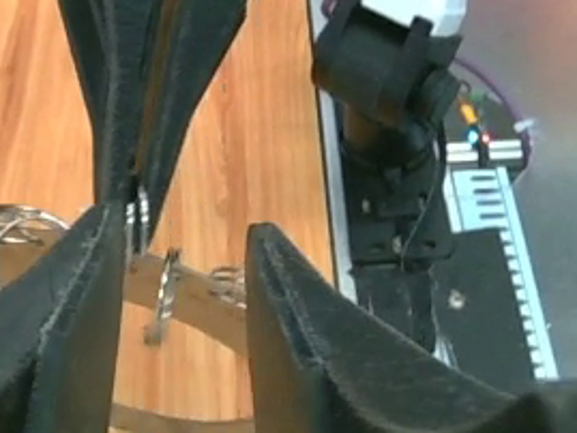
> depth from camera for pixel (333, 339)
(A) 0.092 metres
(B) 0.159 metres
A
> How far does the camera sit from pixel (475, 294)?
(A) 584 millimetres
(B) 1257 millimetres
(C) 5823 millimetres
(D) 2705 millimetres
A
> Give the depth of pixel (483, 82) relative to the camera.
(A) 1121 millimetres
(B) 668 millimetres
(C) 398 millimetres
B
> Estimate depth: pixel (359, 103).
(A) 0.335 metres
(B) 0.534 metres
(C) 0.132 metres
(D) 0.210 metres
B
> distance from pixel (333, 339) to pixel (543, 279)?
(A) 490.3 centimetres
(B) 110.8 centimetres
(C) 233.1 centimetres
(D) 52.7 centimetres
D
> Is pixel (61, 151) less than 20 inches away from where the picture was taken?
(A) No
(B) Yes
A
